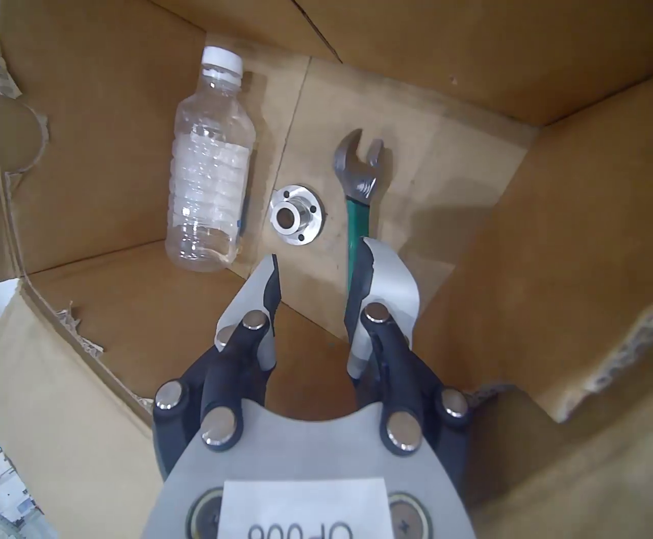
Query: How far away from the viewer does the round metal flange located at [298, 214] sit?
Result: 0.210 metres
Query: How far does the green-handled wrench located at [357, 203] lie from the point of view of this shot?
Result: 0.179 metres
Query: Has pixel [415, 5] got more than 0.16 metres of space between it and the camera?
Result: no
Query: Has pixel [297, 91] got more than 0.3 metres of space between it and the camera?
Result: no
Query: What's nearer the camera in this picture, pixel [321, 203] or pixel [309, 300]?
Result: pixel [321, 203]
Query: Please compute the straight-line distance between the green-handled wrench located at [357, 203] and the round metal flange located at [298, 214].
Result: 0.056 metres
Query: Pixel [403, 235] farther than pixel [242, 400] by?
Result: 0.130 metres
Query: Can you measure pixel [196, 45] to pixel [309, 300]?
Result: 0.255 metres
